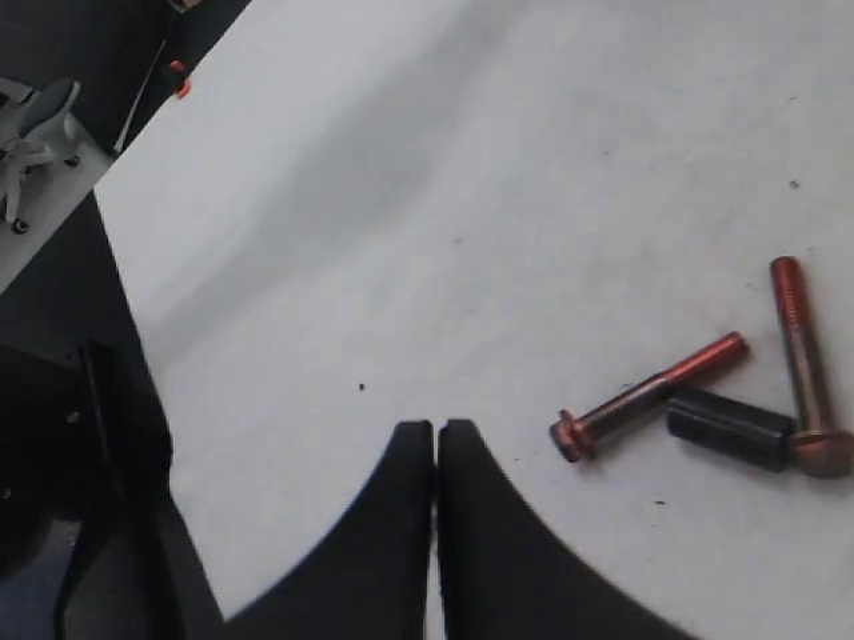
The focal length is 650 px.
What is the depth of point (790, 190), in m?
0.23
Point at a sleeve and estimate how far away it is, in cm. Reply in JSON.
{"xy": [730, 431], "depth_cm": 19.8}
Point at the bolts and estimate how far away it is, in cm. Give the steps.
Location: (650, 394)
Endpoints: (555, 444), (745, 356)
Size in the image = √((745 − 555)² + (444 − 356)²) = 209 px
Actual size ≈ 6.9 cm
Distance from the camera = focal length × actual size ÷ size in the image = 650 × 6.9 ÷ 209 = 21.5 cm
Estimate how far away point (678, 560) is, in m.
0.20
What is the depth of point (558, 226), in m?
0.28
